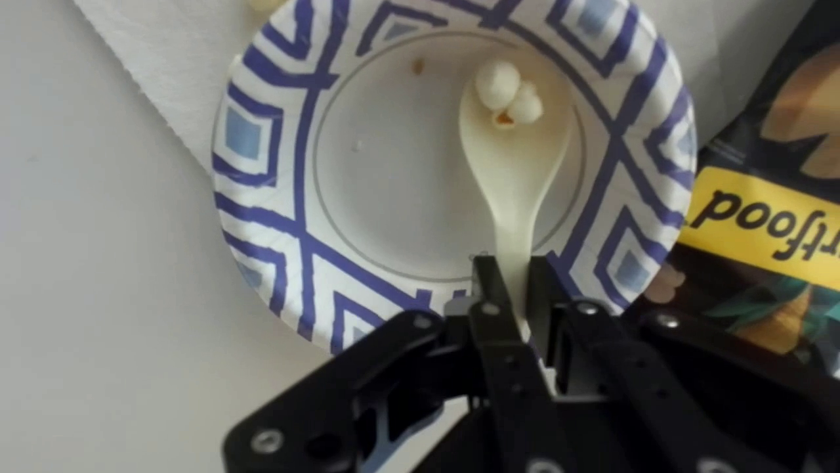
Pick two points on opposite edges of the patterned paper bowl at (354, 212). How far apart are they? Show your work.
True span ~ 14.6 cm
Opposite edges: (214, 176), (693, 176)
Apparent span = 693 - 214 = 479 px
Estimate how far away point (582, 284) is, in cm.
17.4
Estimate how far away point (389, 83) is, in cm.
16.4
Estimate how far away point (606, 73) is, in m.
0.144
